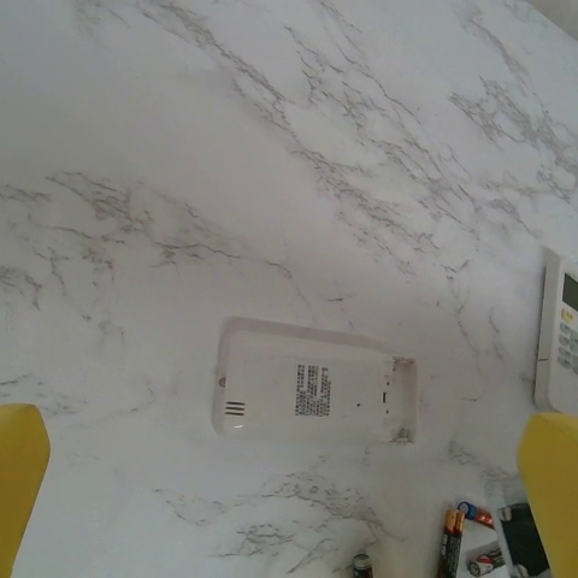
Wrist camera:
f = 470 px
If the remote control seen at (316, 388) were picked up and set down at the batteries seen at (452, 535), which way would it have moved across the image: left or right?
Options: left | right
right
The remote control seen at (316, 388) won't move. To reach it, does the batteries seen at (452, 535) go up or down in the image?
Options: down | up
up
